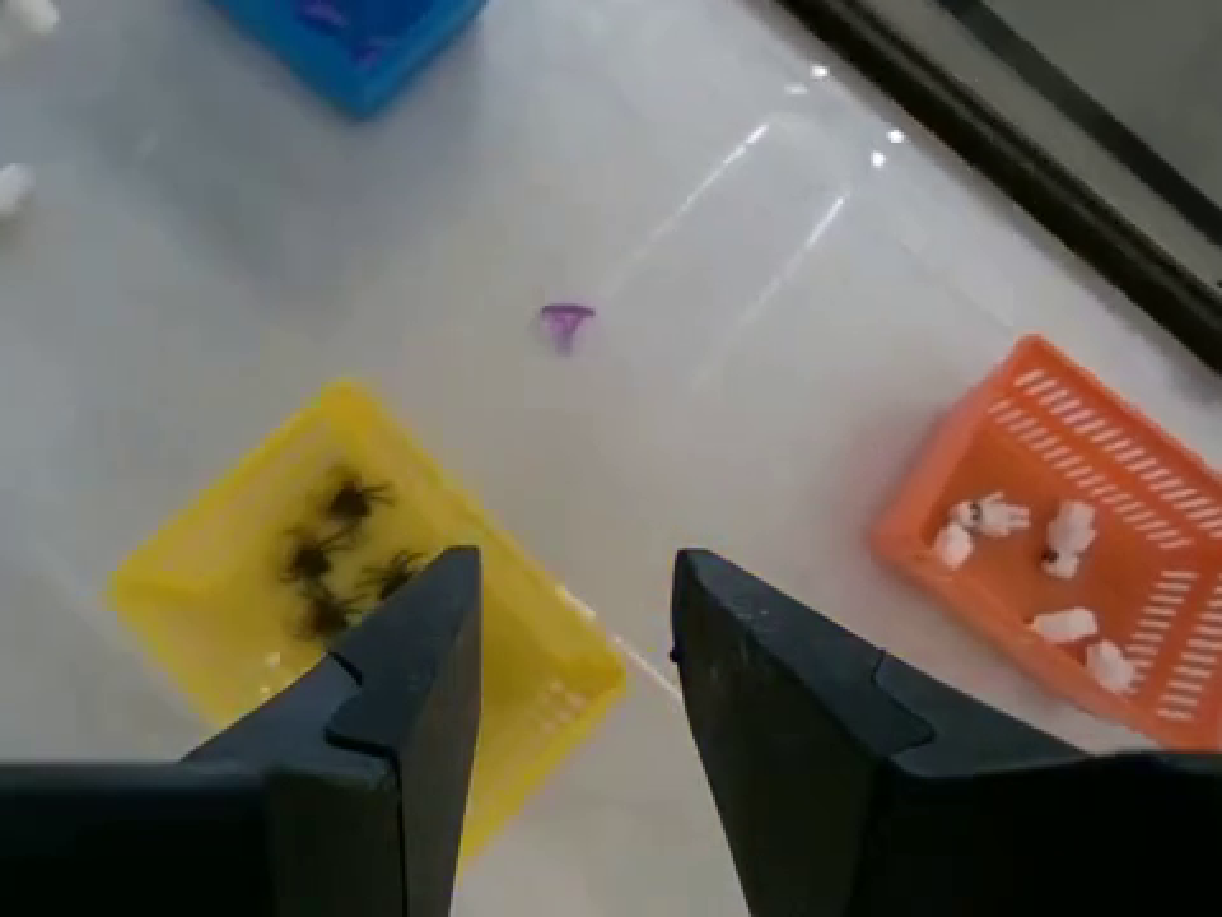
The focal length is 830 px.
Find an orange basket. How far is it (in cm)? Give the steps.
Pixel: (1195, 559)
Edge pixels: (1020, 663), (1185, 449)
Size in pixels = √((1185 - 1020)² + (663 - 449)²) = 270 px
Actual size ≈ 11.5 cm
Depth = focal length · actual size / size in pixels = 830 · 11.5 / 270 = 35.4 cm
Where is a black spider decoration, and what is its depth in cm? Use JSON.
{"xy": [357, 495], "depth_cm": 34.5}
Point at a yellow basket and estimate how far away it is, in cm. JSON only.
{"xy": [199, 594], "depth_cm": 32.3}
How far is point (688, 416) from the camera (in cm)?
37.7
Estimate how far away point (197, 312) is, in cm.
35.5
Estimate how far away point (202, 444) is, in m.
0.34
